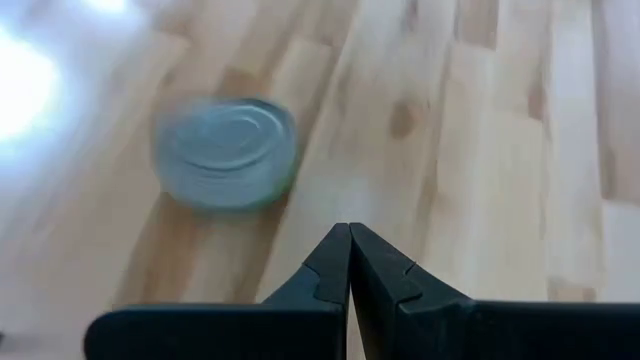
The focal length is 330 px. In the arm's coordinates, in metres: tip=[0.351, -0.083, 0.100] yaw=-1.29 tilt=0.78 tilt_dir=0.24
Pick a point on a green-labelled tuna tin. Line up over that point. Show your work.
Green-labelled tuna tin: pixel (225, 146)
Spot straight below the gripper: (331, 282)
Error right in the picture ≈ -0.072 m
Error up in the picture ≈ 0.086 m
Picture right, in the arm's axes = (cos(yaw), sin(yaw)) = (cos(-1.29), sin(-1.29)) = (0.277, -0.961)
Picture up, in the arm's axes = (-sin(yaw), cos(yaw)) = (0.961, 0.277)
Move = error right · picture right + error up · picture up = -0.072 · (0.277, -0.961) + 0.086 · (0.961, 0.277) = (0.063, 0.093) m
New position = tip + move = (0.351, -0.083) + (0.063, 0.093) = (0.414, 0.010) m
Distance to move = √(0.063² + 0.093²) = 0.112 m
Lined up already (within 0.02 m)? 0.112 ≥ 0.02, so no
